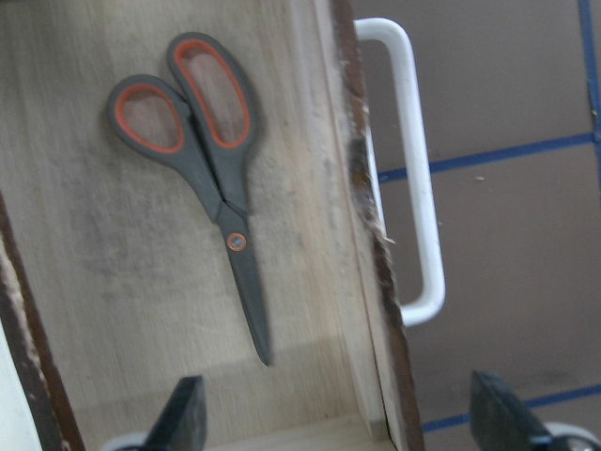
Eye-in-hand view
- If we only count the gripper's forward direction, how far is the scissors from the fingertips?
- 9.5 centimeters
- Which direction and how far sideways to align the fingertips with the scissors?
- left 6.9 centimeters
- Homework: in the wrist camera image, how far above or below the gripper axis is the scissors?
- up 9.1 centimeters
